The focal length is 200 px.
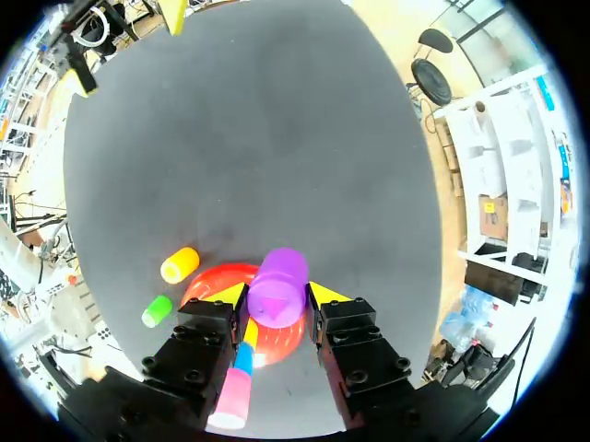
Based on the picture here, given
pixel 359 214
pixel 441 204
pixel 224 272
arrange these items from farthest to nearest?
pixel 441 204, pixel 359 214, pixel 224 272

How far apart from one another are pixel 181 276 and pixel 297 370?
25.0 cm

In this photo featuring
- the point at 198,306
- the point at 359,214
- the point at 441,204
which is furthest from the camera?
the point at 441,204

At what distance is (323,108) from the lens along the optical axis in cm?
22.5

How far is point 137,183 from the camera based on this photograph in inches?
8.56

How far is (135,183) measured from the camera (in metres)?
0.217

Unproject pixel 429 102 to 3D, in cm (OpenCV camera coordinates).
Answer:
(109.9, -85.4, 98.0)

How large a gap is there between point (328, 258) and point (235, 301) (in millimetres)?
180

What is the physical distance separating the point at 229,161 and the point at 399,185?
0.232 metres

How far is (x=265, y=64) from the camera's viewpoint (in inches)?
8.49

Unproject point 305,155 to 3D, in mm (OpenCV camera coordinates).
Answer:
(26, -73, 229)

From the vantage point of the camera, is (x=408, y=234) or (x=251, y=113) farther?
(x=408, y=234)

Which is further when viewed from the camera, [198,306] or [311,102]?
[311,102]

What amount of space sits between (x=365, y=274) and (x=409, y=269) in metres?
0.083

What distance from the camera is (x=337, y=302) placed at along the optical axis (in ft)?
0.261

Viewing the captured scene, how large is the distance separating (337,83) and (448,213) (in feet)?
4.526

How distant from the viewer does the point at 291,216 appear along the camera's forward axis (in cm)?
23.4

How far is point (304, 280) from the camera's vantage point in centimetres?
10.7

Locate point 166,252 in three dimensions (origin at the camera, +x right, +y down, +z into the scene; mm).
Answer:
(-160, 51, 227)

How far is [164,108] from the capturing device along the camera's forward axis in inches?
8.33

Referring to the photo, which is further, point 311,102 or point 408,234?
point 408,234

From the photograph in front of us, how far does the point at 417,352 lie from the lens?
27.0cm

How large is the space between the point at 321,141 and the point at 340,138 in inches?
1.06
